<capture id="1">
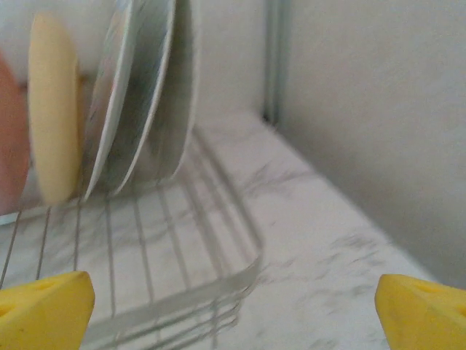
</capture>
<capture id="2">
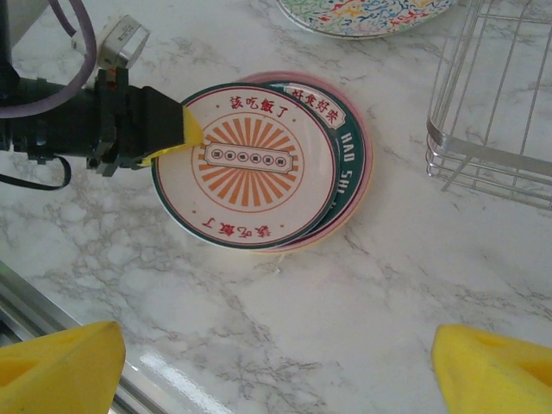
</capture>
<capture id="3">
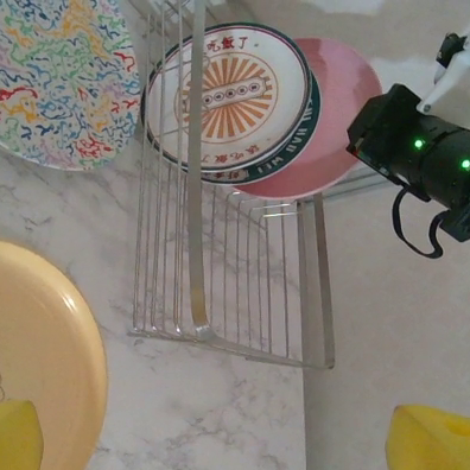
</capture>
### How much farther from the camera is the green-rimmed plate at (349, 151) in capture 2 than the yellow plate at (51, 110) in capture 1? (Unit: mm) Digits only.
101

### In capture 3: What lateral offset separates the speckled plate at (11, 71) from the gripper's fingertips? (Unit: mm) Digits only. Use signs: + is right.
-163

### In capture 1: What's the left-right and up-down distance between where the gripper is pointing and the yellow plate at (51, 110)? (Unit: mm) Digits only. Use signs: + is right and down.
-154, -24

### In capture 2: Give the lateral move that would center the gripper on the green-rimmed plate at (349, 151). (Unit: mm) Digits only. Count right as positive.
70

